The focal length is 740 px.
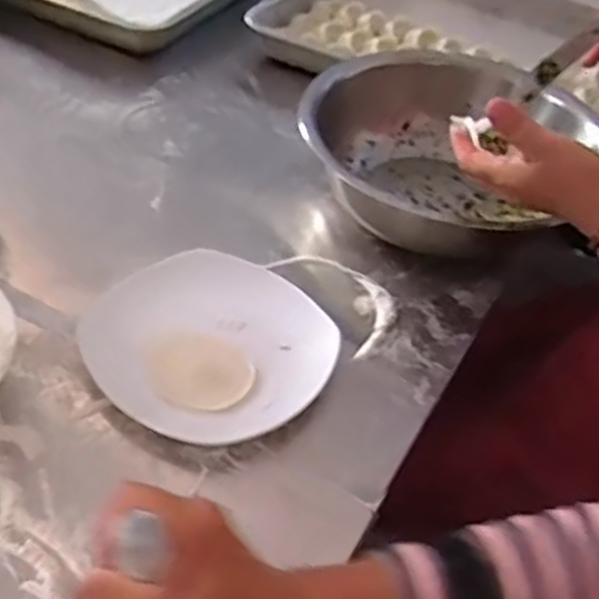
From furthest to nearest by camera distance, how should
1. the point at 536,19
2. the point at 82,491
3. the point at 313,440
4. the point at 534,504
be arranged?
the point at 536,19 > the point at 534,504 > the point at 313,440 > the point at 82,491

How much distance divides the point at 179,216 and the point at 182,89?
0.237 m

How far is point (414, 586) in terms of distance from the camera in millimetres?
379

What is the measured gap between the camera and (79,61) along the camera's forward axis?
0.946 metres

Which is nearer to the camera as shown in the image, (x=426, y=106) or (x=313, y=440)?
(x=313, y=440)

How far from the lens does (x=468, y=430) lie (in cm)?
71.5

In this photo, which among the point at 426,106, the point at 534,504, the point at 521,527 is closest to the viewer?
the point at 521,527

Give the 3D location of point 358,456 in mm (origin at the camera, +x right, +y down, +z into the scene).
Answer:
(43, 114, 532)

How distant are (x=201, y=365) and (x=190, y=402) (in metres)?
0.029

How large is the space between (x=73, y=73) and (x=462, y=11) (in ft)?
1.975

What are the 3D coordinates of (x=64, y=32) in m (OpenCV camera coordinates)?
(-0.295, -0.332, 0.941)

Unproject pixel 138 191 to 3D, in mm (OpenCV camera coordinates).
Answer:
(-162, -107, 744)

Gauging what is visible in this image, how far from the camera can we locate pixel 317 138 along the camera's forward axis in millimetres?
673

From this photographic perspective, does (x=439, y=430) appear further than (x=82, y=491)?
Yes

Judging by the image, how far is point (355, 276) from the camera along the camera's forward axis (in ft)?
2.220

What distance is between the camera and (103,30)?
91.9cm

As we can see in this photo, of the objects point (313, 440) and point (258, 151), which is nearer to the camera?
point (313, 440)

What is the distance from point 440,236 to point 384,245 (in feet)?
0.249

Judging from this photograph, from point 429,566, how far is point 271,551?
0.428 ft

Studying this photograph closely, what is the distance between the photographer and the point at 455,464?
712mm

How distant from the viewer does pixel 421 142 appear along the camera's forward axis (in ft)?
2.762

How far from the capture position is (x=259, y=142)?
2.758 feet

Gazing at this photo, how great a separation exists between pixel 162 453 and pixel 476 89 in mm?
532
